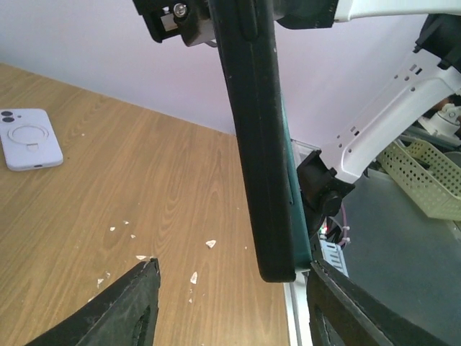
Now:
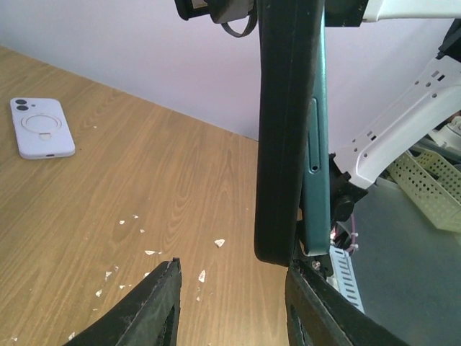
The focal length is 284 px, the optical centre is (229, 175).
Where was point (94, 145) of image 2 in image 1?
[82, 153]
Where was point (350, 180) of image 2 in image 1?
[336, 176]
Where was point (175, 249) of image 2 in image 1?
[166, 253]
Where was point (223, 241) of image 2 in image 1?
[214, 241]
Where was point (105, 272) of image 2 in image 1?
[97, 279]
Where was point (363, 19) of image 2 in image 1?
[335, 20]
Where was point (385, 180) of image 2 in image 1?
[377, 171]
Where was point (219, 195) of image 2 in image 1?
[209, 196]
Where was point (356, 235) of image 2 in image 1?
[348, 228]
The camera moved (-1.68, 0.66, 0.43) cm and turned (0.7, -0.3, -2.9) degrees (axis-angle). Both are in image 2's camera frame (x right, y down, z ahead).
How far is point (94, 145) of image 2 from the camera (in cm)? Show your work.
In image 1: (82, 153)
Lens distortion: small
Corrected for the turn = (82, 153) rotated by (-0.7, 0.3, 2.9) degrees = (85, 149)
Disparity in x = 85 - 94 = -9 px, too small to triangulate
Estimated depth ≈ 49.6 cm
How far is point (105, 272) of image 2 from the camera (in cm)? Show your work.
In image 1: (97, 279)
Lens distortion: small
Corrected for the turn = (97, 279) rotated by (-0.7, 0.3, 2.9) degrees = (93, 276)
Disparity in x = 93 - 105 = -12 px
Pixels from centre = 93 - 229 = -136 px
Depth = (focal length · move right - pixels from centre · move ahead) / disparity = (284 · (-1.68) - (-136) · 0.43) / (-12) = (-477.12 - (-58.48)) / (-12) = -418.64 / (-12) = 34.9 cm
